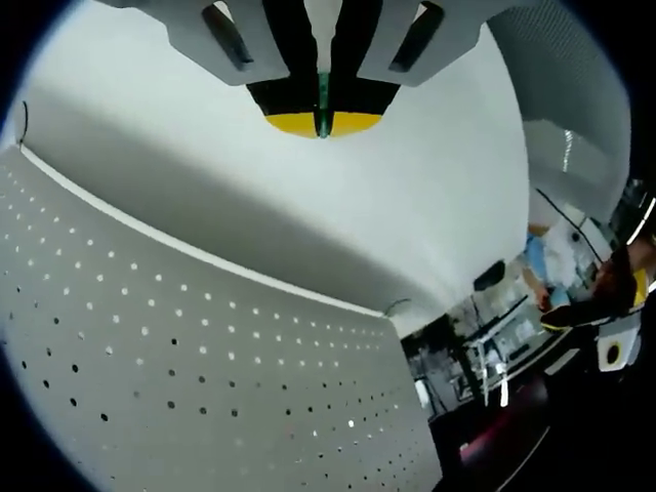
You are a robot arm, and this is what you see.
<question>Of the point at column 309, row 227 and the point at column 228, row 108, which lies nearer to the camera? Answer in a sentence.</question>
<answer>Between the point at column 309, row 227 and the point at column 228, row 108, the lens is nearest to the point at column 228, row 108.</answer>
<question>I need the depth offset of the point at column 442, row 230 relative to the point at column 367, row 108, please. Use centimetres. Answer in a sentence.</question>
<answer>The camera's distance to the point at column 442, row 230 is greater than its distance to the point at column 367, row 108 by 18.1 cm.</answer>
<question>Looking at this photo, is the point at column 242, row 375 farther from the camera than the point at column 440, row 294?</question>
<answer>No</answer>
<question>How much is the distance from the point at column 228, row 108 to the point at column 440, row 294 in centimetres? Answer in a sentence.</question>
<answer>Measured point to point, the point at column 228, row 108 and the point at column 440, row 294 are 47.7 cm apart.</answer>
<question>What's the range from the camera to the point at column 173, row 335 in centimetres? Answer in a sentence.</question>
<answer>The scene depth at the point at column 173, row 335 is 12.6 cm.</answer>
